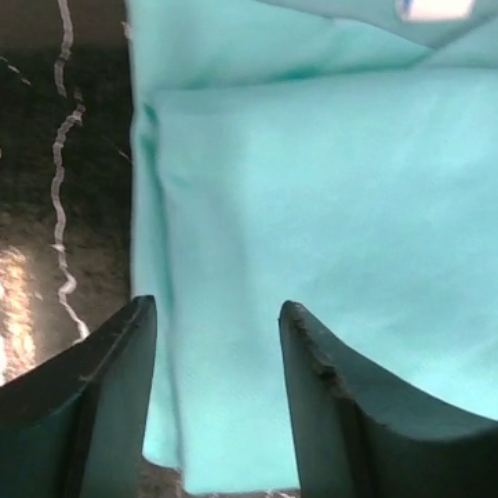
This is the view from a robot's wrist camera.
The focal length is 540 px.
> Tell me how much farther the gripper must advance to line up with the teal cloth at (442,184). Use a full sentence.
In the pointing direction, the distance still to close between the jaws and the teal cloth at (442,184) is 6.9 cm.
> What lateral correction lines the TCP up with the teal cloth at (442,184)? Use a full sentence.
To line the gripper up with the teal cloth at (442,184), it needs to move 8.4 cm right.
